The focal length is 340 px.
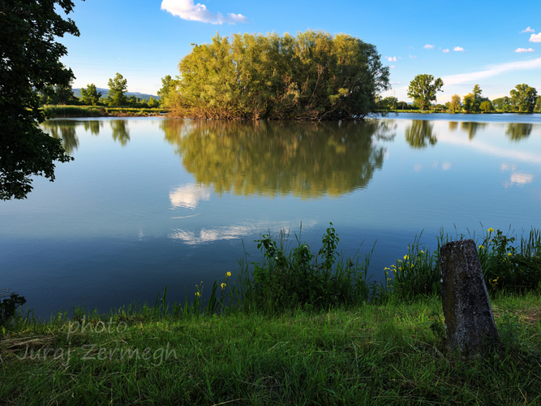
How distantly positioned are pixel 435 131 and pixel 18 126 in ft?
137

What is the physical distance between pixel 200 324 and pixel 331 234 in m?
2.11

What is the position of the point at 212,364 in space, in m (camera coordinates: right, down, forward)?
(-0.44, 1.24, 2.62)

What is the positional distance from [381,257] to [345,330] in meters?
3.27

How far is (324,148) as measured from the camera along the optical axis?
21718mm

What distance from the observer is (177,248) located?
255 inches

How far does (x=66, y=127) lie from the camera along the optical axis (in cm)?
3822

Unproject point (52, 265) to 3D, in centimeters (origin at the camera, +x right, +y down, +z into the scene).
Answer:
(-369, 105, 575)

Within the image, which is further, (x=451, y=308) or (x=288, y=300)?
(x=288, y=300)

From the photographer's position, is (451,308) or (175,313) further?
(175,313)

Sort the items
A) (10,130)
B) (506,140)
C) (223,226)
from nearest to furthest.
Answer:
(10,130), (223,226), (506,140)

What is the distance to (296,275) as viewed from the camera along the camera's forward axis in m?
4.65

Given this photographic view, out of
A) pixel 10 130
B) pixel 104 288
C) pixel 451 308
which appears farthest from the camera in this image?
pixel 104 288

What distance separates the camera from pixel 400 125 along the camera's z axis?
5194 cm

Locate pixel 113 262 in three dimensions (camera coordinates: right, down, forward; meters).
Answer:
(-2.72, 1.03, 5.88)

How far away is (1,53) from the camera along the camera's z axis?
13.0 feet

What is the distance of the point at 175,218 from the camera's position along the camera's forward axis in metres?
8.30

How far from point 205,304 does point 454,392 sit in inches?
124

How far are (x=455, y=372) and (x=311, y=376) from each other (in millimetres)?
1107

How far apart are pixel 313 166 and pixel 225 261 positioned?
34.1 ft

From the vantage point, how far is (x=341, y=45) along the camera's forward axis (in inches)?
2120

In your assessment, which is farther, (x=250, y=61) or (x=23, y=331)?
(x=250, y=61)

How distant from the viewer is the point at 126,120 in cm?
5997
